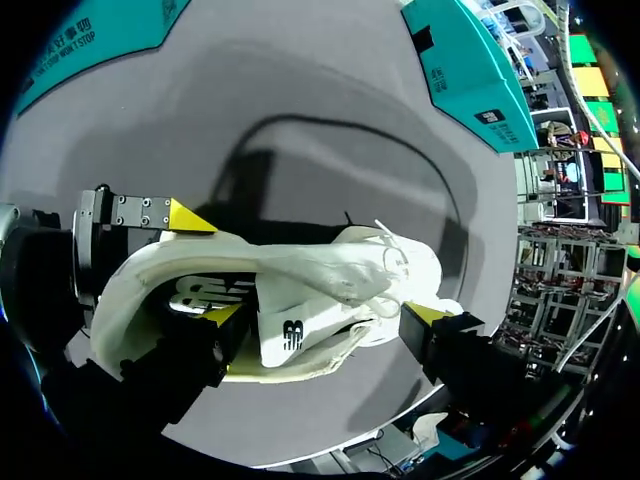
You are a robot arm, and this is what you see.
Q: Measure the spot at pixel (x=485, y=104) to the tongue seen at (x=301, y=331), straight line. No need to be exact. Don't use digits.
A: Sixteen inches
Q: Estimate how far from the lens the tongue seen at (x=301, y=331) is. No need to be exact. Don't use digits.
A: Four inches
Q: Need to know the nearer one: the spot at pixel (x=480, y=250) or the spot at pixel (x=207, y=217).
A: The spot at pixel (x=207, y=217)
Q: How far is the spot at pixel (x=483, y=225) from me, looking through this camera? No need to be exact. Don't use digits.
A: Fifteen inches
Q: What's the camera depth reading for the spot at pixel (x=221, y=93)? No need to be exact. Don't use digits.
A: Six inches
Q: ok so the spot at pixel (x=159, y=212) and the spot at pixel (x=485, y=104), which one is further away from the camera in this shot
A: The spot at pixel (x=485, y=104)
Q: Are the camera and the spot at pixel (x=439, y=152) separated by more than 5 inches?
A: Yes
